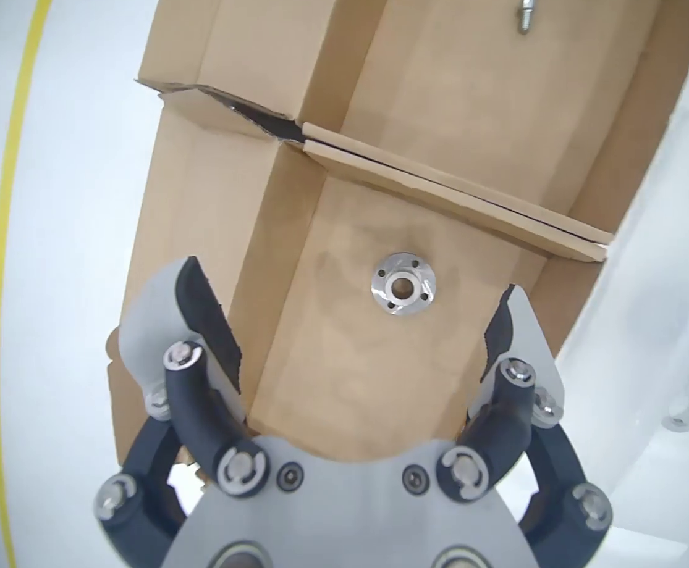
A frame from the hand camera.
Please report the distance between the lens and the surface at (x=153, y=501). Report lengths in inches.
about 2.6 in
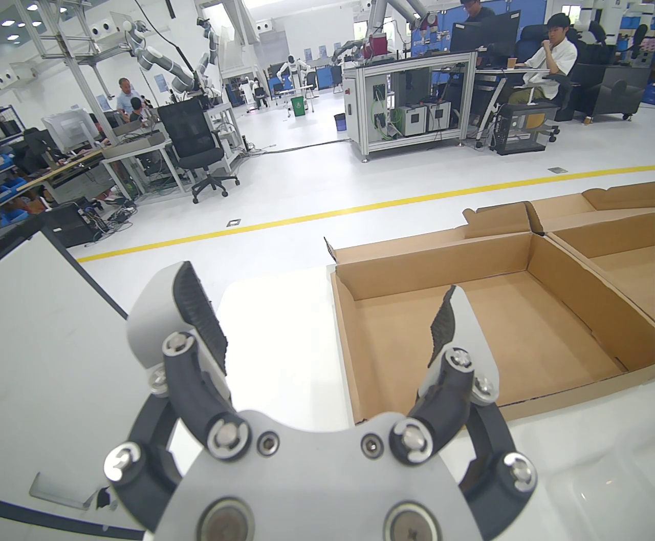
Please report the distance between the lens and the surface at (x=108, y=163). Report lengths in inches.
about 116.1 in
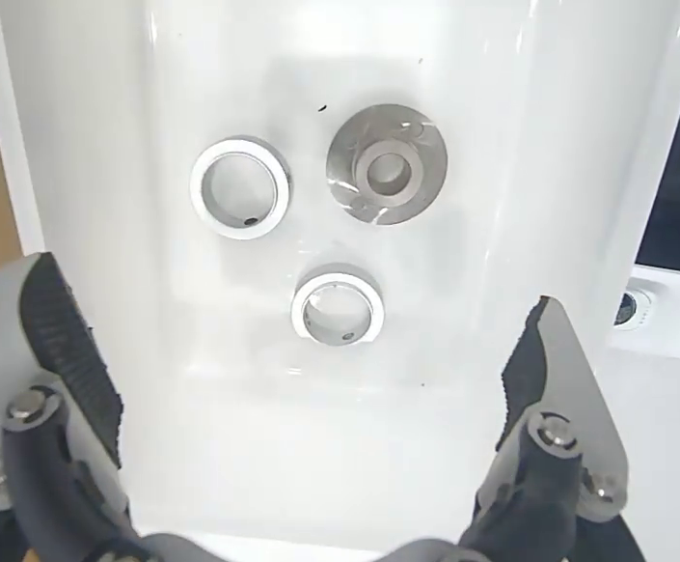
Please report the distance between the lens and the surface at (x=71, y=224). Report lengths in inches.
about 9.5 in
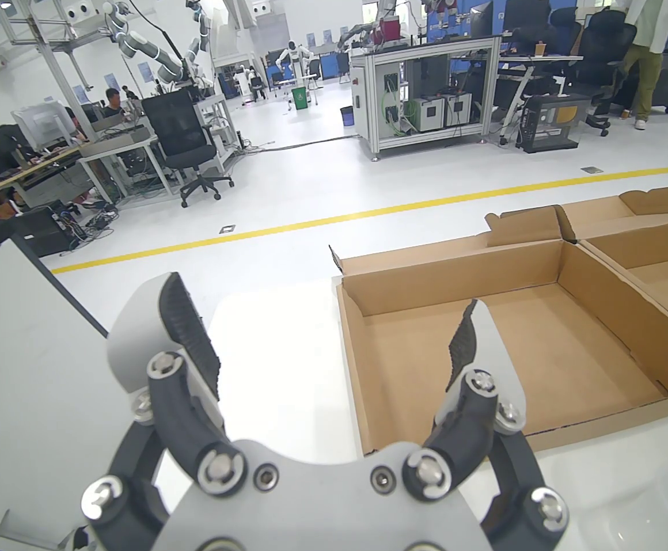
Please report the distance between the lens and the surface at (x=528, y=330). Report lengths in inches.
about 13.5 in
